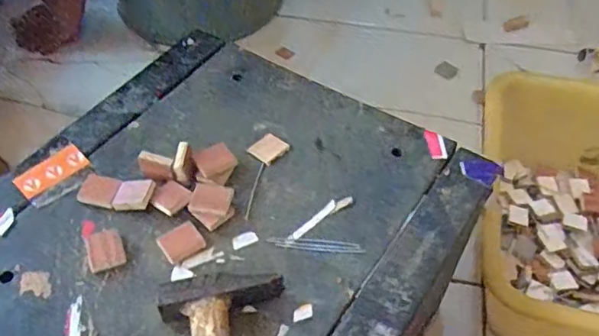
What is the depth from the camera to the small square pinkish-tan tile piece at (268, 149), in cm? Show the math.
Edges: (246, 151), (290, 145)
Physical span parallel to the image plane ≈ 3.0 cm
Span in the image = √((290 - 246)² + (151 - 145)²) = 44 px
Focal length ≈ 580 px
Depth = focal length × physical span / span in the image = 580 × 3.0 / 44 = 39.5 cm
